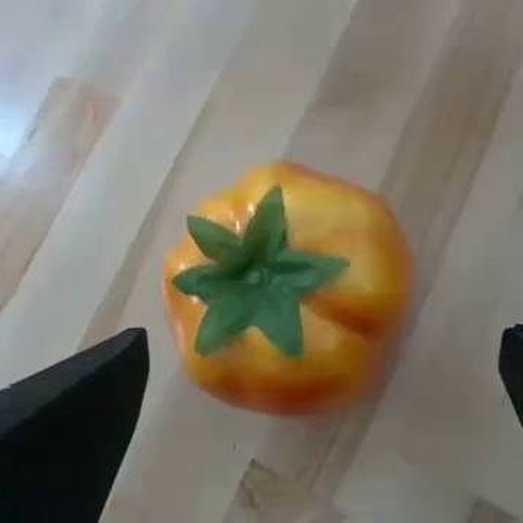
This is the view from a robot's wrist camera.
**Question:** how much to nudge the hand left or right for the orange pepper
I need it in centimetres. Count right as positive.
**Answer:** -1.0

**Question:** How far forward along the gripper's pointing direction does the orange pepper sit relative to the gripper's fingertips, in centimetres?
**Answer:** 1.7

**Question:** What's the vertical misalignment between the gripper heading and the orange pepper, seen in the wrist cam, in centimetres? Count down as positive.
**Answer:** -0.4

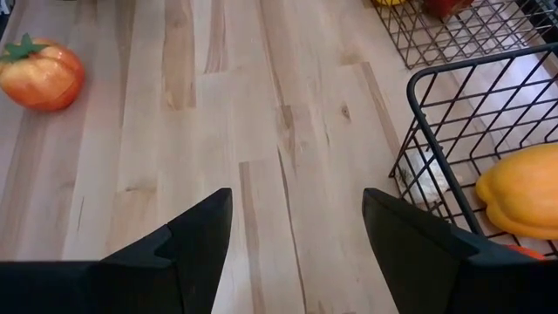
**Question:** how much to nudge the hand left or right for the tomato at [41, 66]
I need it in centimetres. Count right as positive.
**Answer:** -26.5

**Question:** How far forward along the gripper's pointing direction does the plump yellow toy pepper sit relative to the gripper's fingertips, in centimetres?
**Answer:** 10.5

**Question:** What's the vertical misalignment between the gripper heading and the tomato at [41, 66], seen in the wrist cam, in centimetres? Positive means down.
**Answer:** -3.8

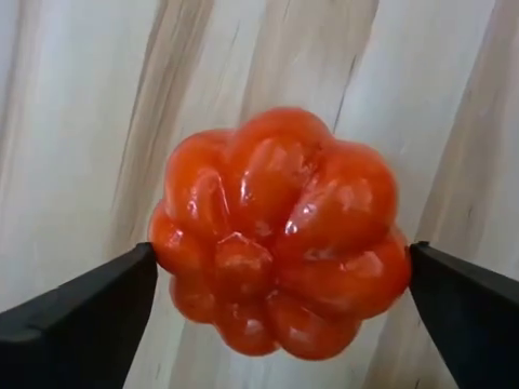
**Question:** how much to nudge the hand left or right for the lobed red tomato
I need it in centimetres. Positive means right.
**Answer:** -0.3

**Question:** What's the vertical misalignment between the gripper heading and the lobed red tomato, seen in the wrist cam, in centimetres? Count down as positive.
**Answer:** -1.4

